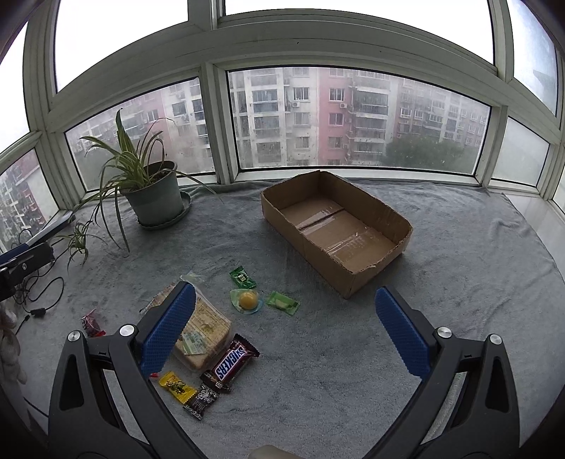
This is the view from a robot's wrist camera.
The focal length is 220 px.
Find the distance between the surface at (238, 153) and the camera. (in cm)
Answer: 56.6cm.
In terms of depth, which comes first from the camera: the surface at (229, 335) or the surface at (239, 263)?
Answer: The surface at (229, 335).
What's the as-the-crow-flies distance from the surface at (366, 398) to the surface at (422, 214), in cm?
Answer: 42.3cm.
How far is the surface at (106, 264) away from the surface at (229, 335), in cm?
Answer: 34.2cm.
